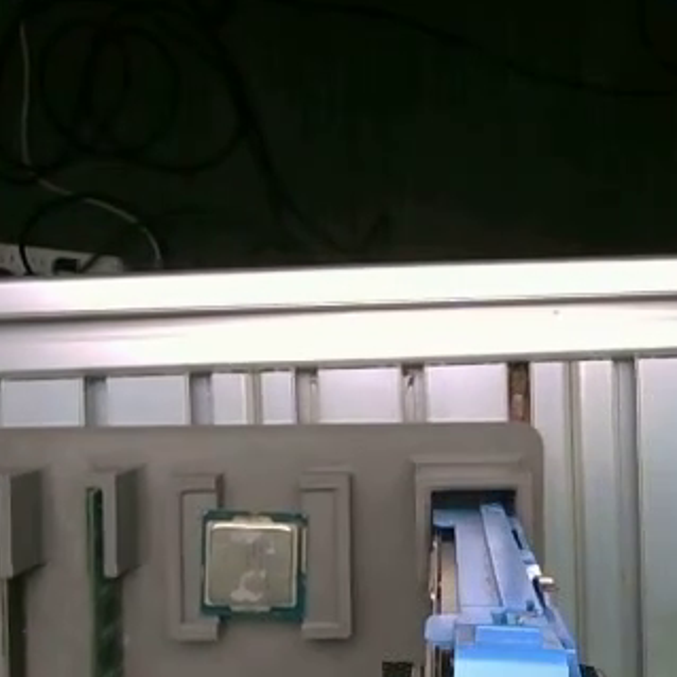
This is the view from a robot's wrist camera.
(1) Is the breadth of the processor chip smaller than 0.9 inches?
A) Yes
B) No
Solution: B
